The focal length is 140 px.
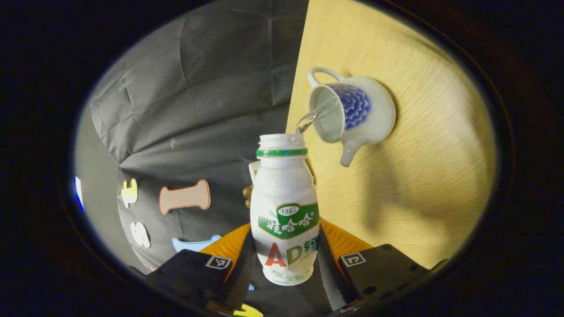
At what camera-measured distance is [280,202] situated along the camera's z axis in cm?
8.9

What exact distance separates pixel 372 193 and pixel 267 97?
2.182ft

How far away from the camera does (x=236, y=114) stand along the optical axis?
2.128ft

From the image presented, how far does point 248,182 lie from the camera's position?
63.5cm

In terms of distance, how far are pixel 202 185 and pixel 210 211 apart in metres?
0.151

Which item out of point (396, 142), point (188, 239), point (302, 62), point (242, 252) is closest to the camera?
point (242, 252)

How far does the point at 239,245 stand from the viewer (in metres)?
0.086

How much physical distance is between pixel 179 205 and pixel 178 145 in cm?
35.8

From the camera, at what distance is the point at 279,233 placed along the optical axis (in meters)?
0.088

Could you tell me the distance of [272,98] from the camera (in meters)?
0.668

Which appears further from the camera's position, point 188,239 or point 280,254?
point 188,239

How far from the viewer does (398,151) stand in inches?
5.37

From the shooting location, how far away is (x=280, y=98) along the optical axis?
68.1cm

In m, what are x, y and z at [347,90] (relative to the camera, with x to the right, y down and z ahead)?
(0.061, -0.078, 0.113)

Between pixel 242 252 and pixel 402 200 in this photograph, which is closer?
pixel 242 252

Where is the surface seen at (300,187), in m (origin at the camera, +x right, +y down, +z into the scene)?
(0.011, 0.020, 0.095)

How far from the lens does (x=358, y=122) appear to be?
0.121 metres

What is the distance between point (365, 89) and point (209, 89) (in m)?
0.658

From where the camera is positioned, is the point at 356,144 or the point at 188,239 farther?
the point at 188,239

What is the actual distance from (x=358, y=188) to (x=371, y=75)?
221 millimetres

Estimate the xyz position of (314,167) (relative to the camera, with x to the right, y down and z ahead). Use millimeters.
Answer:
(88, 21, 416)

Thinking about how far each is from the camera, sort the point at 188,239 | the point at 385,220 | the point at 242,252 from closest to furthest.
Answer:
the point at 242,252, the point at 385,220, the point at 188,239

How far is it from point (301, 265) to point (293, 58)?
83.6 cm
